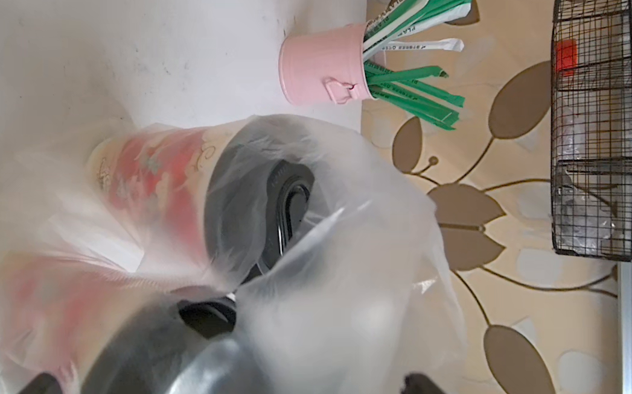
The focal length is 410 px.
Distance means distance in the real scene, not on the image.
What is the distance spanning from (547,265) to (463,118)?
27.1cm

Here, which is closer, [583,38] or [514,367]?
[583,38]

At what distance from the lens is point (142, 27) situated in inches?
12.54

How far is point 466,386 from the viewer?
815mm

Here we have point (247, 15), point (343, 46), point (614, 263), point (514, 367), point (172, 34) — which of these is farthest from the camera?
point (514, 367)

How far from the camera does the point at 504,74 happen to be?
79.9 cm

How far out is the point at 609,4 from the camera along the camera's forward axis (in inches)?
26.57

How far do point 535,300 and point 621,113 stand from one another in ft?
0.989

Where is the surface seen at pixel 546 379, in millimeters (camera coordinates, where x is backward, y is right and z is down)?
(-764, 358, 273)

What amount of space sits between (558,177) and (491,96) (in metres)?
0.191

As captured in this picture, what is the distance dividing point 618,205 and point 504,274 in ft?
0.641

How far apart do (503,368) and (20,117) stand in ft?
2.682

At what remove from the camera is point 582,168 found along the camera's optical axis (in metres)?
0.683

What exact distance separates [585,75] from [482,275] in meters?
0.341

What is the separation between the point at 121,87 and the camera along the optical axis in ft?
0.988

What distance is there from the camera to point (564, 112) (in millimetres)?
691

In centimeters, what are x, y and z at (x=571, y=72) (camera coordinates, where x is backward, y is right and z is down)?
(-67.1, 36.5, -17.6)

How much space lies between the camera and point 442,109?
52.9 centimetres

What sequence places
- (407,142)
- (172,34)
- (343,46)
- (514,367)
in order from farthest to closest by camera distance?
(407,142) > (514,367) > (343,46) > (172,34)

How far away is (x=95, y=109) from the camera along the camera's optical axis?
0.282 metres

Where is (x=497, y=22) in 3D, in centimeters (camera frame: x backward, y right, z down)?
(-80.6, 32.2, -30.5)

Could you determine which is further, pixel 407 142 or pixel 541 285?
pixel 407 142

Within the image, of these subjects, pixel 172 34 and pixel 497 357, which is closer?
pixel 172 34
